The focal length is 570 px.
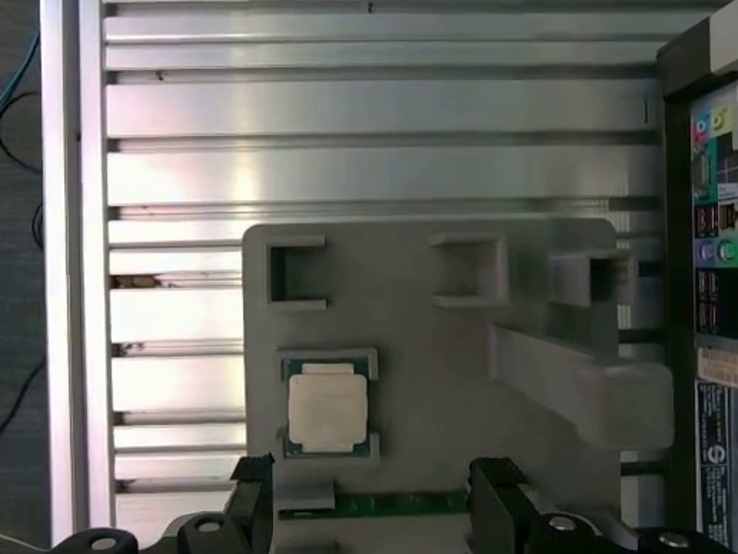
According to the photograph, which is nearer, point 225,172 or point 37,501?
point 225,172

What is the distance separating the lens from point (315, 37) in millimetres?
327

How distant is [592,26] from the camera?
0.339 m

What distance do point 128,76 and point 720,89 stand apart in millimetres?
328

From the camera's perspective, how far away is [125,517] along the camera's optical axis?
1.069 ft

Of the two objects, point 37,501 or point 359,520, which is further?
point 37,501

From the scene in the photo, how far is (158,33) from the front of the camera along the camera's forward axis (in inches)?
12.56

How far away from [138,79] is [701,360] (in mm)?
360

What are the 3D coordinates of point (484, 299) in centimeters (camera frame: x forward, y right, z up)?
(29.2, 5.8, -1.1)

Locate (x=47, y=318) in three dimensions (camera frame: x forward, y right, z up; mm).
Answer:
(309, -181, -23)

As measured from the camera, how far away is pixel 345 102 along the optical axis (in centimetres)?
32.9

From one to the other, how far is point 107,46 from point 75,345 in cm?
17.6

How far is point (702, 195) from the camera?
315 millimetres

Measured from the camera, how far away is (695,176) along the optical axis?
0.321 m

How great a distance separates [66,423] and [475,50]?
32.4cm

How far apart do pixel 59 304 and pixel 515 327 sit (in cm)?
26.4

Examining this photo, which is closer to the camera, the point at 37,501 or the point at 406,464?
the point at 406,464

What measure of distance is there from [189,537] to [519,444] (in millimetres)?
272

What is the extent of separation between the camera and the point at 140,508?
1.072 feet

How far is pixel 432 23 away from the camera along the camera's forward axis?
332mm

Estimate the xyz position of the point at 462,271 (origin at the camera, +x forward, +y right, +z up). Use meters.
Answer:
(0.330, 0.054, 0.003)
